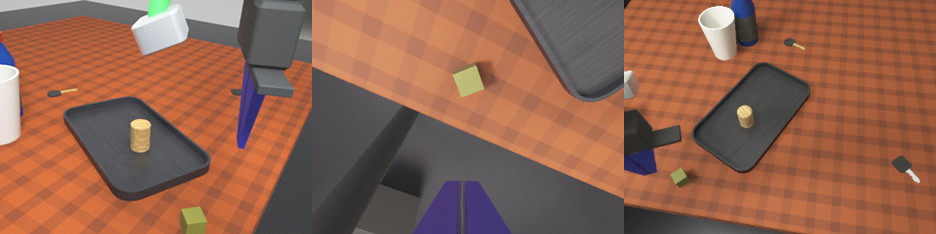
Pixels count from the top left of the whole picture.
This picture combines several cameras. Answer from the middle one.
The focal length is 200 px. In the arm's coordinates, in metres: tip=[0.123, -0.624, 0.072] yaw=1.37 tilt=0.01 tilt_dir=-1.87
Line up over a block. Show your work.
Block: at (468, 80)
Spot straight below the gripper: (463, 106)
Gap right in the picture ≈ 0.004 m
Gap up in the picture ≈ 0.031 m
Picture right, in the arm's axes = (cos(yaw), sin(yaw)) = (cos(1.37), sin(1.37)) = (0.199, 0.980)
Picture up, in the arm's axes = (-sin(yaw), cos(yaw)) = (-0.980, 0.199)
Move = gap right × picture right + gap up × picture up = 0.004 × (0.199, 0.980) + 0.031 × (-0.980, 0.199) = (-0.030, 0.010) m
New position = tip + move = (0.123, -0.624) + (-0.030, 0.010) = (0.093, -0.614) m
Length of the move = √((-0.030)² + 0.010²) = 0.032 m
Lined up already (within 0.02 m)? 0.032 ≥ 0.02, so no
